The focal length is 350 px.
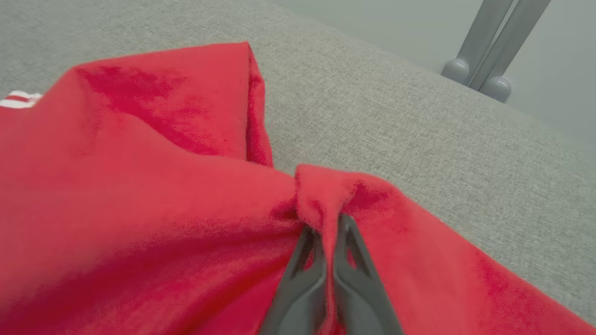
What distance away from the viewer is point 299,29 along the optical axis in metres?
0.293

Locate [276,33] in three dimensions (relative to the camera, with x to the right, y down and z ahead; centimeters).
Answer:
(-1.6, -10.5, 28.1)

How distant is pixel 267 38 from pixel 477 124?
0.165 m

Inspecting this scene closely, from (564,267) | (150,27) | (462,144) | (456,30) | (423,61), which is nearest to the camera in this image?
(564,267)

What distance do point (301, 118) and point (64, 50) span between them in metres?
0.160

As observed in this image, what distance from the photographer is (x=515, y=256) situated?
0.532 ft

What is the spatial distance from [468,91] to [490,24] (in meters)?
0.285

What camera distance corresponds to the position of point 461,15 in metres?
0.496

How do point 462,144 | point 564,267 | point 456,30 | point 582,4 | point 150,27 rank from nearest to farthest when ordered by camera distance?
point 564,267
point 462,144
point 150,27
point 582,4
point 456,30

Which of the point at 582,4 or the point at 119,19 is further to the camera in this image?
the point at 582,4

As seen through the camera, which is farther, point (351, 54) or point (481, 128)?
point (351, 54)

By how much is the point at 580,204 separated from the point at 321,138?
161mm

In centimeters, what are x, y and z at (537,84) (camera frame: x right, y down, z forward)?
(34.8, -12.1, 48.9)

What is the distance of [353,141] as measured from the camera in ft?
0.664

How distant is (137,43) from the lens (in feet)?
0.801

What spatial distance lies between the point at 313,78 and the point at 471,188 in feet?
0.409

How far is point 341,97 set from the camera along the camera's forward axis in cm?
23.0

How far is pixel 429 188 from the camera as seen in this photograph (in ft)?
0.607

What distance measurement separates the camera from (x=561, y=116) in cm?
49.3

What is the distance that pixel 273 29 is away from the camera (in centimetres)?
28.4

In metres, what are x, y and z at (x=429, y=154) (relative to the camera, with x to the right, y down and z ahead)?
(0.079, -0.008, 0.205)

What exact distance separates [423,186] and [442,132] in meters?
0.054

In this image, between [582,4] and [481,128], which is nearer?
[481,128]
